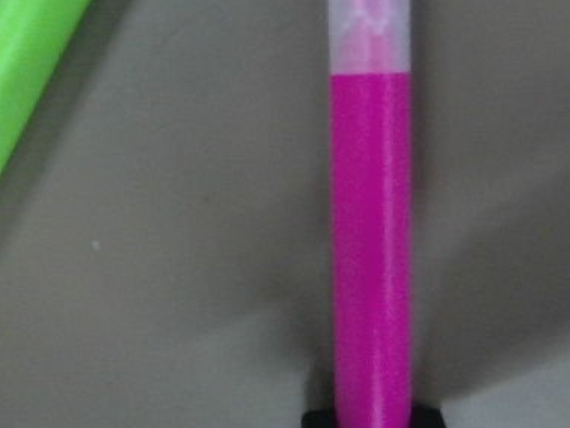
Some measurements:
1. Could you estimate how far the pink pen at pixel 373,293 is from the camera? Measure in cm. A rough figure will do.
13
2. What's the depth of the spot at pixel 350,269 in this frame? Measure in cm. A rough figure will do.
13
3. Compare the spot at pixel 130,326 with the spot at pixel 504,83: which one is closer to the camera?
spot at pixel 504,83
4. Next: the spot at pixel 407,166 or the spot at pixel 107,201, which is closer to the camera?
spot at pixel 407,166
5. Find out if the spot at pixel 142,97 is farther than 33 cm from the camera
no
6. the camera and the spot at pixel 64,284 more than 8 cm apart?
yes
